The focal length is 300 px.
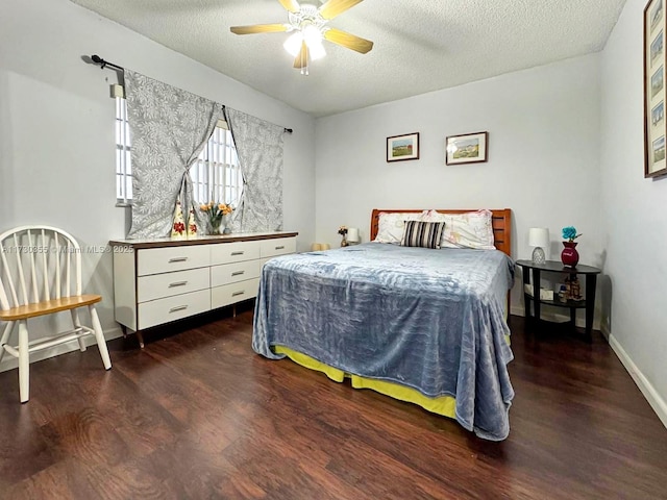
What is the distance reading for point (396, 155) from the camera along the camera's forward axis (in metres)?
3.99

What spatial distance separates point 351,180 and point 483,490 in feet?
12.5

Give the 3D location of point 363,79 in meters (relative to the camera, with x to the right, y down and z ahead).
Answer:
(0.33, -1.92, 3.38)

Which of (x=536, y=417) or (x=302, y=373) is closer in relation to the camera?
(x=536, y=417)

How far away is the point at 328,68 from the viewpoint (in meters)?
3.13

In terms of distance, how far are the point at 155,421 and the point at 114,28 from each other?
3.01 metres

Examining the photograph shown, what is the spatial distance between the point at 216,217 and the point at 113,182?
0.94 m

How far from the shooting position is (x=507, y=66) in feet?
10.1

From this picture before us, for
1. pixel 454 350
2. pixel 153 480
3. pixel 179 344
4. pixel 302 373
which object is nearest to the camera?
pixel 153 480

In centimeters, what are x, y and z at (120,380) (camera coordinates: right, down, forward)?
(-137, 84, 193)

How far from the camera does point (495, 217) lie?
3.30 m

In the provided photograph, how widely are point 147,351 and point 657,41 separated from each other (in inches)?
151

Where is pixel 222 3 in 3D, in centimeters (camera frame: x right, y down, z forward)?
(-82, -183, 223)

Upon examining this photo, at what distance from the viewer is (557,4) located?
7.18ft

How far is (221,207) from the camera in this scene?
128 inches

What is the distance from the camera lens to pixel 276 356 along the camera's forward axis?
7.32 ft

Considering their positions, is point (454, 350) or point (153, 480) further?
point (454, 350)

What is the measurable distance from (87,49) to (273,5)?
151 cm

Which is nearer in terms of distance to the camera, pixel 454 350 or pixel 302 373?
pixel 454 350

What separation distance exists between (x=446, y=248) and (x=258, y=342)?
2.09 meters

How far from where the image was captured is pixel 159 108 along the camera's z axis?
9.07ft

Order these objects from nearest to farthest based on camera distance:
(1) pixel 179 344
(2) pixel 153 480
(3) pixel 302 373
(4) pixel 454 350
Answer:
(2) pixel 153 480 < (4) pixel 454 350 < (3) pixel 302 373 < (1) pixel 179 344

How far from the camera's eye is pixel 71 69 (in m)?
2.28
